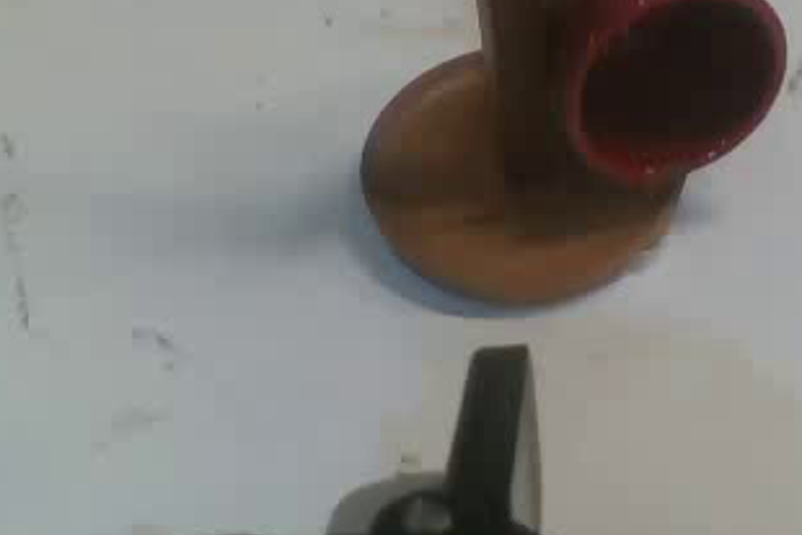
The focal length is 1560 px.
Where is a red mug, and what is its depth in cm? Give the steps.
Position in the image: (671, 52)
Endpoints: (556, 41), (784, 37)
Size in pixels = sqrt((784 - 556)^2 + (41 - 37)^2) = 228 px
Real size ≈ 9.4 cm
Distance from the camera = focal length * real size / size in pixels = 1560 * 9.4 / 228 = 64.3 cm
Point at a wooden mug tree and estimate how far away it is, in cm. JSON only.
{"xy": [479, 195], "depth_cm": 70.2}
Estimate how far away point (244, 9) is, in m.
0.815
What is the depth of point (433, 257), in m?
0.677
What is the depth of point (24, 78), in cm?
78.3
